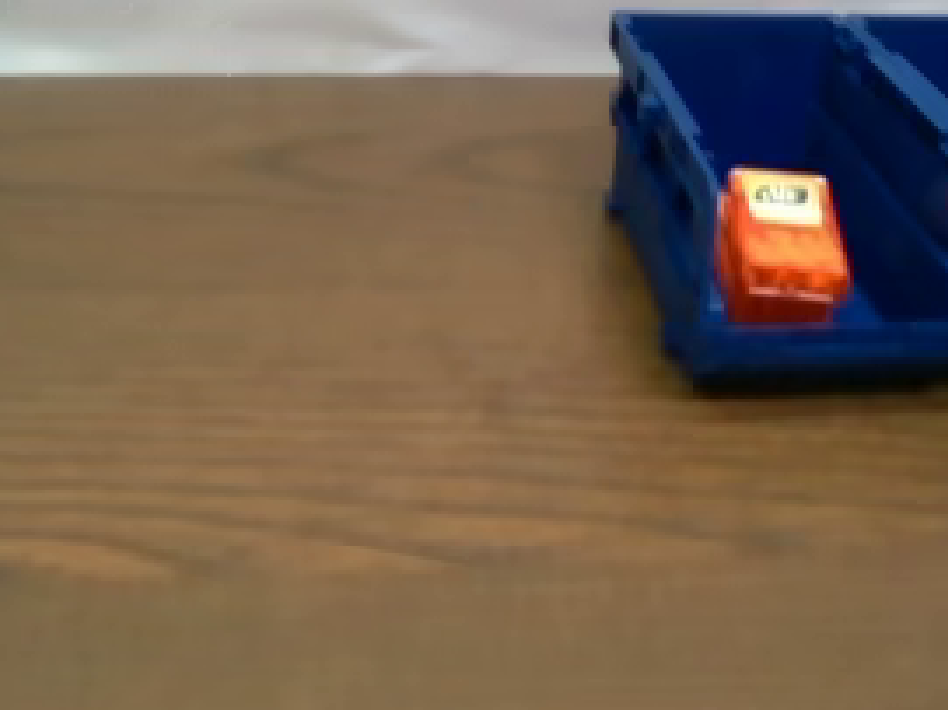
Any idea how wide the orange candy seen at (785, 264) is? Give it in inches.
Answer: Best guess: 1.6in.
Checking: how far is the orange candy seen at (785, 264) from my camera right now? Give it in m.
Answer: Depth: 0.379m.
